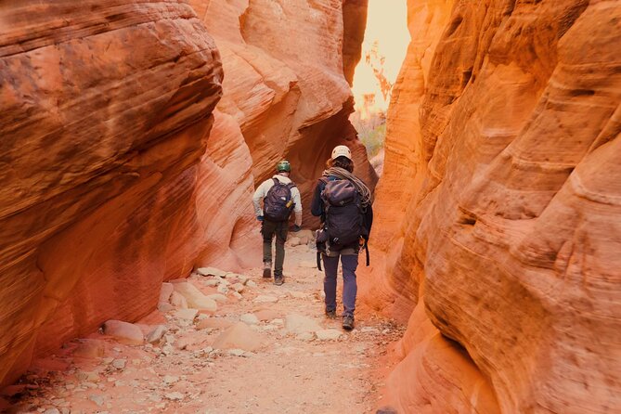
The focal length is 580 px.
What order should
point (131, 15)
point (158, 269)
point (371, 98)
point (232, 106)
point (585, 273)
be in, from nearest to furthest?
point (585, 273)
point (131, 15)
point (158, 269)
point (232, 106)
point (371, 98)

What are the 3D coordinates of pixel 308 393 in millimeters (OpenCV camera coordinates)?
(-15, 1455, 4504)

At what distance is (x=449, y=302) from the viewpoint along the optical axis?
3.62m

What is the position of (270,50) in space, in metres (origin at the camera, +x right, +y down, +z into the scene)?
(-1.00, -3.90, 14.37)

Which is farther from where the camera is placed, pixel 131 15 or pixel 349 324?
pixel 349 324

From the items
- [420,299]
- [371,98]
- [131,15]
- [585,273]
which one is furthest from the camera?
[371,98]

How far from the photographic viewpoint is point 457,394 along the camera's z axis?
3492mm

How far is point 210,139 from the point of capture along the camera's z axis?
33.2 ft

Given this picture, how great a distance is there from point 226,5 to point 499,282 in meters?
11.4

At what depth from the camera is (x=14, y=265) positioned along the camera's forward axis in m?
3.57

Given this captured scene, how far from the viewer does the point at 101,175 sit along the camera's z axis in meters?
3.89

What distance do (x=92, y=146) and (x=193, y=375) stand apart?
2.20m

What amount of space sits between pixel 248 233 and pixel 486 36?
24.2 ft

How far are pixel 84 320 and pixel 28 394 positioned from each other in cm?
114

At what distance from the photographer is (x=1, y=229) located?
11.0 ft

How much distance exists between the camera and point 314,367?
5027 millimetres

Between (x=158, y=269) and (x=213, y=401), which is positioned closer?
(x=213, y=401)

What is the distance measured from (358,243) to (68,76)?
3684 mm

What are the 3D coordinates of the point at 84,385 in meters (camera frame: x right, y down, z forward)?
(-1.74, 1.38, 4.44)

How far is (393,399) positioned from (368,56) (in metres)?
41.7

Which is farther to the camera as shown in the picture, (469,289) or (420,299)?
(420,299)

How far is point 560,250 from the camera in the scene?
2.65 metres

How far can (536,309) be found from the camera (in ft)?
8.96
